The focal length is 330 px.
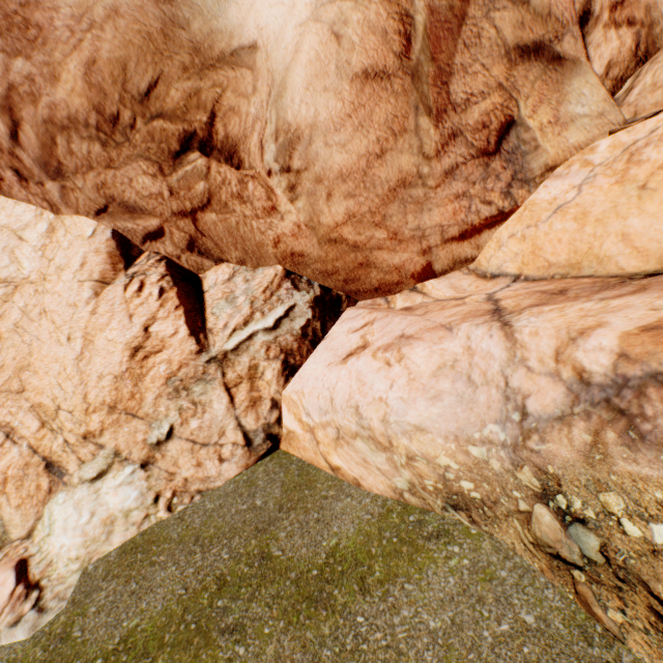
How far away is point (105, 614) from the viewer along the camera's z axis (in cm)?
494

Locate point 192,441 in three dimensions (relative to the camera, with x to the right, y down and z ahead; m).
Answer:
(-2.88, 2.28, 6.85)

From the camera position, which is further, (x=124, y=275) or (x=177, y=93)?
(x=124, y=275)

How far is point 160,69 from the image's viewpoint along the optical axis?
255 inches

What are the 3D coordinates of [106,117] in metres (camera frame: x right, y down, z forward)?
(-4.72, -4.48, 6.95)

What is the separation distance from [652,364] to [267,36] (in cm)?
780

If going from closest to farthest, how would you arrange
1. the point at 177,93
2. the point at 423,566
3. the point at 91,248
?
1. the point at 423,566
2. the point at 177,93
3. the point at 91,248

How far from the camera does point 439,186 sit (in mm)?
6793

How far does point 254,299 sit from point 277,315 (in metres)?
0.68

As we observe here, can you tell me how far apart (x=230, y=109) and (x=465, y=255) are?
599 cm

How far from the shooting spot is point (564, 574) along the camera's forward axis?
11.8 ft

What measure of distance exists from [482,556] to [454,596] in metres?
0.58

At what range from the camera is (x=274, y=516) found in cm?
580

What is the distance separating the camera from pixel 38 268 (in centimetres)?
834

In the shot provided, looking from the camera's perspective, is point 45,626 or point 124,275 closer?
point 45,626

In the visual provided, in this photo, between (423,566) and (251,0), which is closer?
(423,566)

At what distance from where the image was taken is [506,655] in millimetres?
3408

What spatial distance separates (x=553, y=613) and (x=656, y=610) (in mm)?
1016

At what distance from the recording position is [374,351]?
256 inches

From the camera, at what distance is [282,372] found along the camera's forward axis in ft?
23.7

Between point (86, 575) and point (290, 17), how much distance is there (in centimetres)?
1032

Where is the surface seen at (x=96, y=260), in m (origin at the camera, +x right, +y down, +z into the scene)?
(-5.55, -1.68, 7.85)

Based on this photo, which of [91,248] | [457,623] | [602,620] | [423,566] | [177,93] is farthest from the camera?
[91,248]
